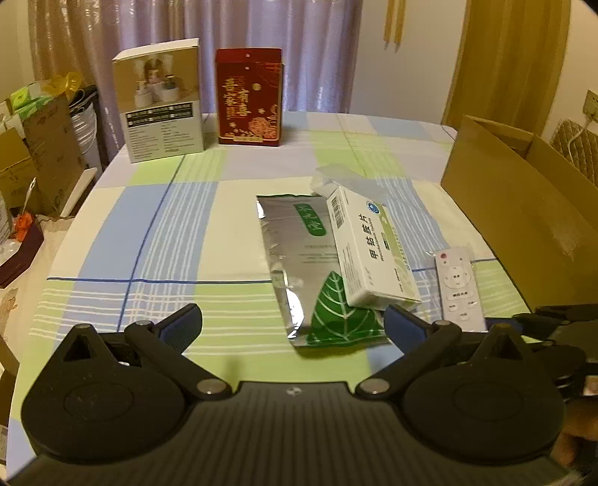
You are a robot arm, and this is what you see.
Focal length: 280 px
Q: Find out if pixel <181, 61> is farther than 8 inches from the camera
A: Yes
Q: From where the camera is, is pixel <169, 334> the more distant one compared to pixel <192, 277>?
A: No
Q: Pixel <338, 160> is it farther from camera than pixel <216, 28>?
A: No
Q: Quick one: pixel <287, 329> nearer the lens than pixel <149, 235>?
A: Yes
